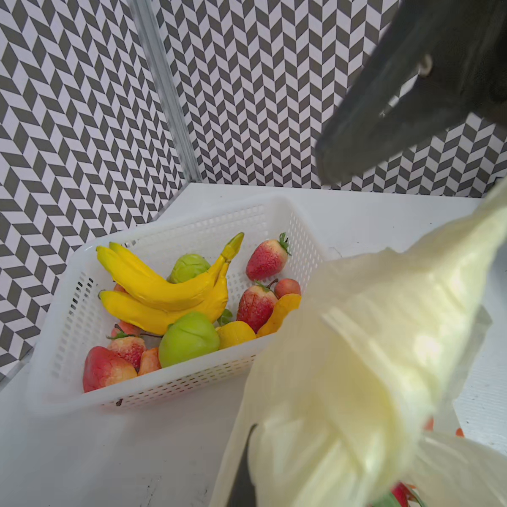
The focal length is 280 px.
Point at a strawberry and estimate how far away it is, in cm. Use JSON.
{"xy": [270, 256], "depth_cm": 43.7}
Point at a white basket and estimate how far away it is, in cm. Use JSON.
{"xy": [79, 324], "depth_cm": 36.3}
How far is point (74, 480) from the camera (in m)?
0.320
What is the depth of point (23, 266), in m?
0.446
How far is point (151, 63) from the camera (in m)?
0.616
